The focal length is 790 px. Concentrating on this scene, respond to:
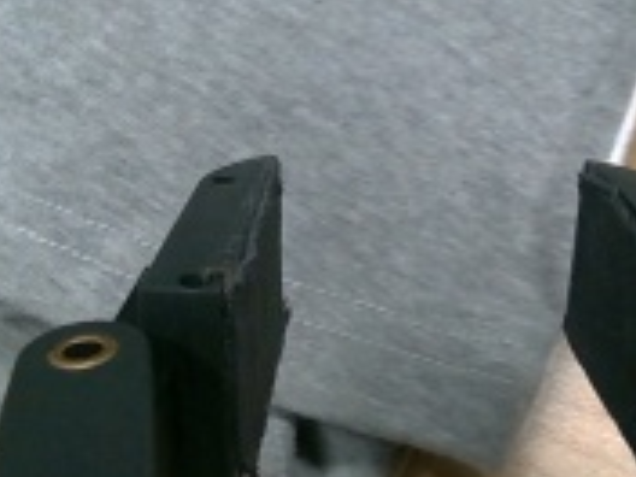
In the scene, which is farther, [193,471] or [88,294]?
[88,294]

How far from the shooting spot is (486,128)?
141 mm

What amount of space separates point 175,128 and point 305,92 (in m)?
0.024

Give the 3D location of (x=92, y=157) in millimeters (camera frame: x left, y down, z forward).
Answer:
(40, -15, 144)

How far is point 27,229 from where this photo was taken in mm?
143

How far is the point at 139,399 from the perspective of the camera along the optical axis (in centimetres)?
6.5

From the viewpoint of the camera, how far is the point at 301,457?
0.421ft

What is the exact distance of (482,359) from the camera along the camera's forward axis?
4.88 inches

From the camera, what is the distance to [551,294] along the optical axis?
131 mm

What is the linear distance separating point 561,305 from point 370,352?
3.3 centimetres

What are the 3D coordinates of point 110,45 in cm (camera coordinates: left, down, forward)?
(3.9, -3.6, 14.8)

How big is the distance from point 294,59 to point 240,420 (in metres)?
0.081

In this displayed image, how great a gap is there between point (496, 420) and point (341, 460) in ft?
0.085

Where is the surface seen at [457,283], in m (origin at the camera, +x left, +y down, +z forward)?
(-0.024, 0.008, 0.134)

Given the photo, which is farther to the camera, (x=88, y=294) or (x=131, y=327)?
(x=88, y=294)

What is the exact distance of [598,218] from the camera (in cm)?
9.2

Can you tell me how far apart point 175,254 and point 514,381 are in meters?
0.063

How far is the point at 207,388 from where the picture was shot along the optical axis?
0.076 m

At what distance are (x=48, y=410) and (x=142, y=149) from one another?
84 mm

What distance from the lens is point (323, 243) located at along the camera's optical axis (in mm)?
137

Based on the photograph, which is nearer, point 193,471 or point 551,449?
point 193,471
